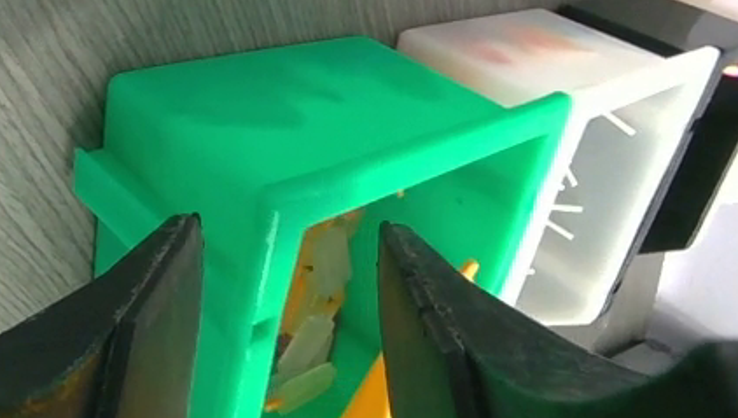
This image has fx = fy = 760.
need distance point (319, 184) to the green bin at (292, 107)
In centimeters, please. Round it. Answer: 4 centimeters
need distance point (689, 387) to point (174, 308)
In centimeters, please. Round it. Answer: 8 centimeters
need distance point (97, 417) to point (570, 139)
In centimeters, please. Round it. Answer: 19 centimeters
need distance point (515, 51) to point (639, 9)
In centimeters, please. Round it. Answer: 13 centimeters
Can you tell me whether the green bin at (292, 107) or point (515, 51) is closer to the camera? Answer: the green bin at (292, 107)
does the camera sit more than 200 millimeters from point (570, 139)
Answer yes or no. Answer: yes
